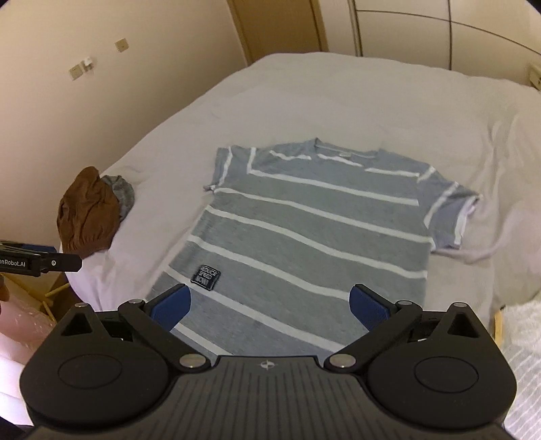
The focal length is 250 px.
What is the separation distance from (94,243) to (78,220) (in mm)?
98

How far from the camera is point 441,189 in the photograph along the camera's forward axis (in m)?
0.436

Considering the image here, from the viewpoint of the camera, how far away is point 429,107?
62.9cm

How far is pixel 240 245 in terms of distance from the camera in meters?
0.458

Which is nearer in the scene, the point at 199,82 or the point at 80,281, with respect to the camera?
the point at 80,281

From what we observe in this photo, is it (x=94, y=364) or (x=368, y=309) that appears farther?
(x=368, y=309)

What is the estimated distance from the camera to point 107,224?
0.540 meters

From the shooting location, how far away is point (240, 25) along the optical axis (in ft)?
6.420

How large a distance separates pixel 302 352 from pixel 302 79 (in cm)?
94.6

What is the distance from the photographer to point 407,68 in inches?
32.62

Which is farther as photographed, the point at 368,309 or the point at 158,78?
the point at 158,78

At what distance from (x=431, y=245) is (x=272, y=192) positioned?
338 millimetres

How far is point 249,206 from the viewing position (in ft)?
1.701

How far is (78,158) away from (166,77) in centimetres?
90.3

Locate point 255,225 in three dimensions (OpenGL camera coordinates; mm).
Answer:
(-34, 8, -481)

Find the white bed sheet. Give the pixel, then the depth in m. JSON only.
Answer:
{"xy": [338, 98], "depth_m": 0.744}

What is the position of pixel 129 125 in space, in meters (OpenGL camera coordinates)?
(-1.046, 0.753, -1.509)

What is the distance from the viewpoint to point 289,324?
35.0 centimetres

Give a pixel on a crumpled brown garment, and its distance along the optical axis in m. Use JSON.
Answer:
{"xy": [88, 213], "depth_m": 0.545}
